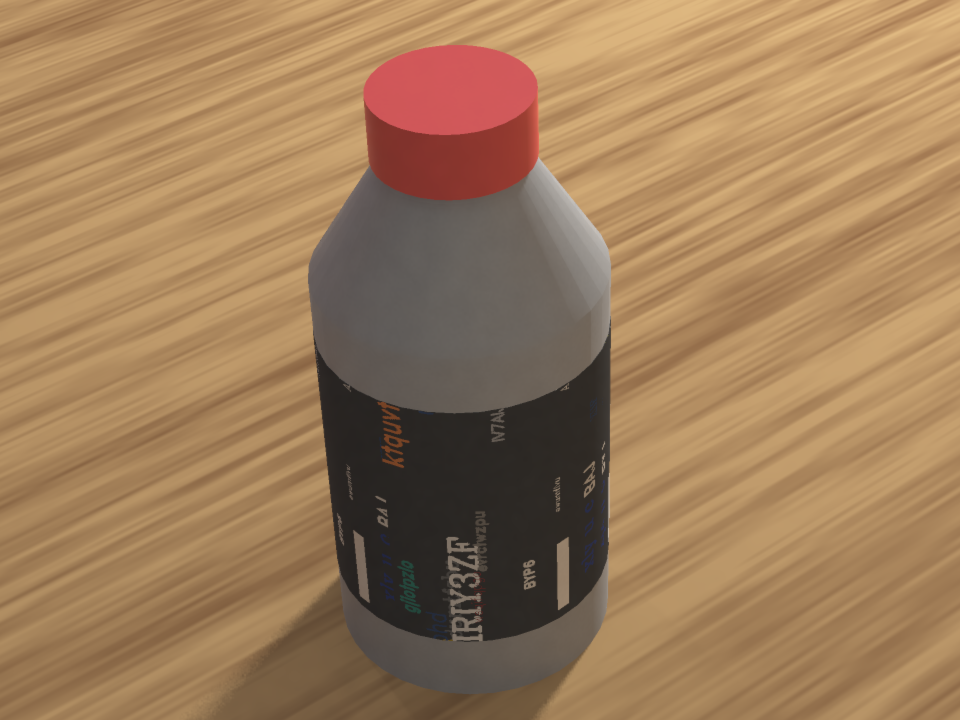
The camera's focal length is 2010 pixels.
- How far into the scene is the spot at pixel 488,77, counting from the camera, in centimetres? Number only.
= 34.7
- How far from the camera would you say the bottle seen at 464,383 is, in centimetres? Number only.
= 34.9
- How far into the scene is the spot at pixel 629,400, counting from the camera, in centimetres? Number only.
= 46.8
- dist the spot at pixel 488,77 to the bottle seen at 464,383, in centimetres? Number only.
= 5.3
